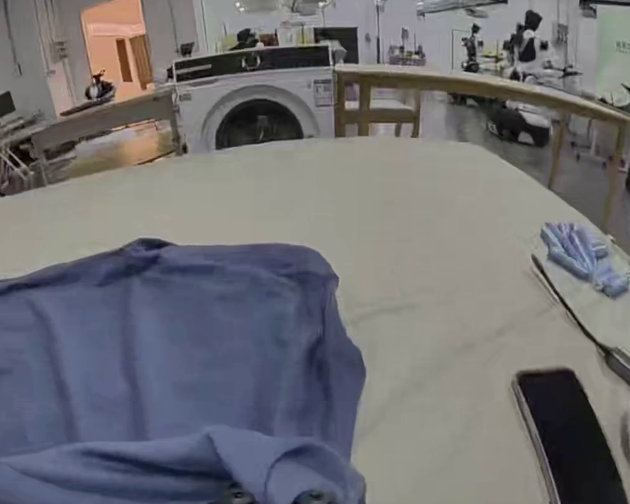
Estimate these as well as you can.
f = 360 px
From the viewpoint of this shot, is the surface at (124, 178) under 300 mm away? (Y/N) N
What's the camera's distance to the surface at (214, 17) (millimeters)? 5880 mm
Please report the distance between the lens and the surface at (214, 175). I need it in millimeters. 746 mm
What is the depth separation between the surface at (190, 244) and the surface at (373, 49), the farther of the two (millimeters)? 6054 mm
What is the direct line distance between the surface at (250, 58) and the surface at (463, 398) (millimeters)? 1289 mm
